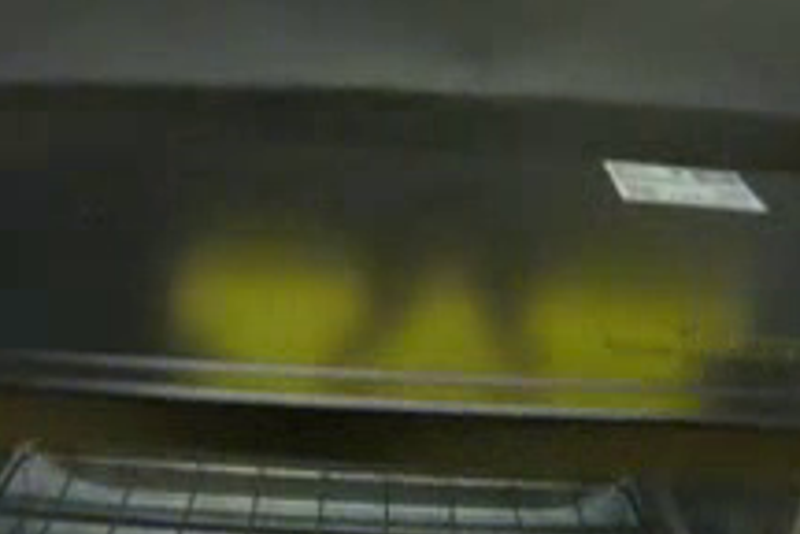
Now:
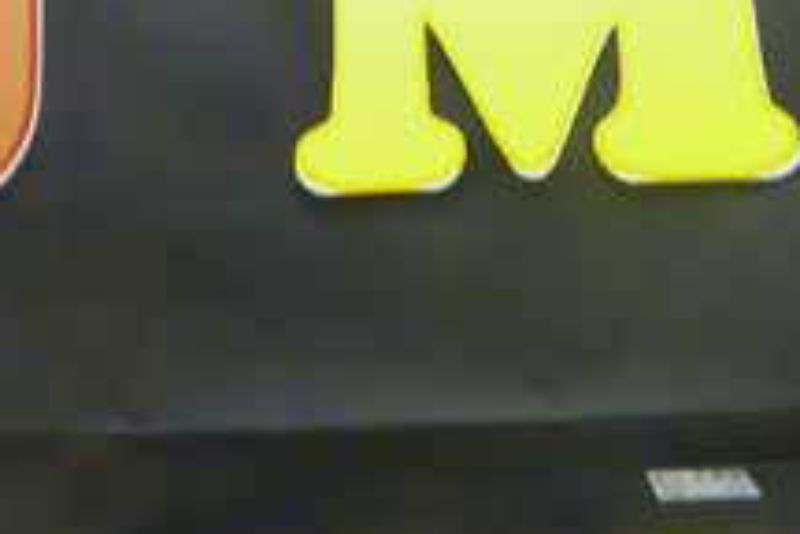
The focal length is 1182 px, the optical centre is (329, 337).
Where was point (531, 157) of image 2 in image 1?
out of view
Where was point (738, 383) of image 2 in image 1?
[716, 77]
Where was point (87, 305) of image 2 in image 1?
out of view
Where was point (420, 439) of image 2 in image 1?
[301, 124]
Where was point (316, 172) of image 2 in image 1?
out of view
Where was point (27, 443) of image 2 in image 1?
out of view
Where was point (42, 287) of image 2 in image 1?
out of view
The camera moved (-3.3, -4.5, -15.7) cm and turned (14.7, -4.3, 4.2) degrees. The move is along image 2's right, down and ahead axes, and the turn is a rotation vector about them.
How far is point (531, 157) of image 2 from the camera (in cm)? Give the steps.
In image 1: out of view, so can't triangulate
Estimated depth ≈ 78.6 cm
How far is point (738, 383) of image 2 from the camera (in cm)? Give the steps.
In image 1: (716, 77)
Lens distortion: too large to triangulate
Estimated depth ≈ 76.3 cm
